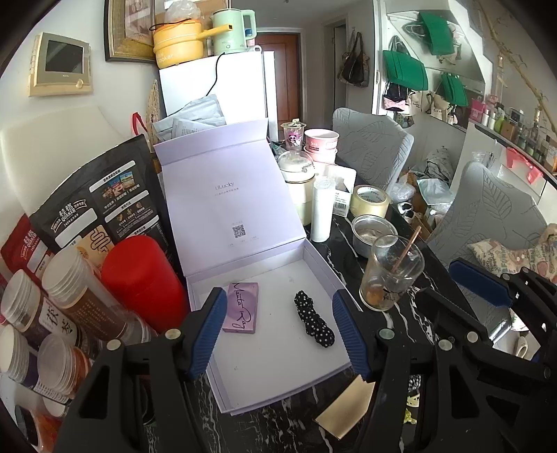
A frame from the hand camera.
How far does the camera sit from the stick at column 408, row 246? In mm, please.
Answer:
289 millimetres
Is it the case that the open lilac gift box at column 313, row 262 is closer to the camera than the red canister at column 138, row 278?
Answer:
no
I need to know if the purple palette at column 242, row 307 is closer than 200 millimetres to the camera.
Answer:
no
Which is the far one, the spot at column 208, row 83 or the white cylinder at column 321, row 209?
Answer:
the spot at column 208, row 83
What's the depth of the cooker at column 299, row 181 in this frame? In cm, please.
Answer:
40.5 centimetres
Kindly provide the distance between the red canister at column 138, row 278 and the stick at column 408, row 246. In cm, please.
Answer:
38.2 centimetres
